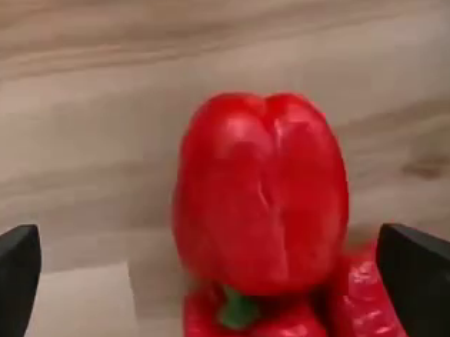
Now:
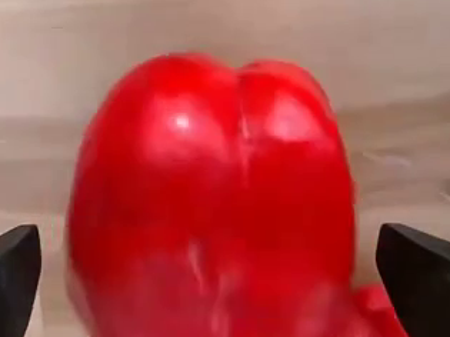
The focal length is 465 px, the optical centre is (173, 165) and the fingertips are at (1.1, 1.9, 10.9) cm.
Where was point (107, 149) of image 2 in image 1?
[197, 149]
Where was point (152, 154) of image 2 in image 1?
[223, 148]
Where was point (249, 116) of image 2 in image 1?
[278, 119]
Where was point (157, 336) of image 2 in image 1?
[236, 252]
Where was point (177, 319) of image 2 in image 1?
[252, 241]
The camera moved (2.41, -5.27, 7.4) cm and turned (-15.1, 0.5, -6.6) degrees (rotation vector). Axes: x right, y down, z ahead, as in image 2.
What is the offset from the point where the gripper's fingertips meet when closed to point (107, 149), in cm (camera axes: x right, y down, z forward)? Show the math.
Same point in image 1: (197, 149)
Lens distortion: small
Corrected for the turn = (197, 149) rotated by (15.1, -0.5, 6.6) degrees = (203, 25)
Parallax in y = 25 - 149 = -124 px
Pixels from centre = 25 - 165 = -140 px
Depth = (focal length * move down - pixels from centre * move ahead) / parallax = (465 * (-5.27) - (-140) * 7.4) / (-124) = (-2450.55 - (-1036)) / (-124) = -1414.55 / (-124) = 11.4 cm
Right of the camera = (x - centre x) * depth / focal length = (107 - 173) * 11.4 / 465 = -1.6 cm
Down from the camera = (y - centre y) * depth / focal length = (149 - 165) * 11.4 / 465 = -0.4 cm
From the fingertips = (right, down, depth) - fingertips = (-1.6, -0.4, 11.4) - (1.1, 1.9, 10.9) = (-2.7, -2.3, 0.5) cm
Between the fingers? no
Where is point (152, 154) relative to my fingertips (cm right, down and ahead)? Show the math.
Same point in image 1: (223, 148)
Lens distortion: small
Corrected for the turn = (223, 148) rotated by (15.1, -0.5, 6.6) degrees = (230, 28)
Parallax in y = 28 - 154 = -126 px
Pixels from centre = 28 - 165 = -137 px
Depth = (focal length * move down - pixels from centre * move ahead) / parallax = (465 * (-5.27) - (-137) * 7.4) / (-126) = (-2450.55 - (-1013.8)) / (-126) = -1436.75 / (-126) = 11.4 cm
Right of the camera = (x - centre x) * depth / focal length = (152 - 173) * 11.4 / 465 = -0.5 cm
Down from the camera = (y - centre y) * depth / focal length = (154 - 165) * 11.4 / 465 = -0.3 cm
From the fingertips = (right, down, depth) - fingertips = (-0.5, -0.3, 11.4) - (1.1, 1.9, 10.9) = (-1.6, -2.2, 0.5) cm
Between the fingers? no
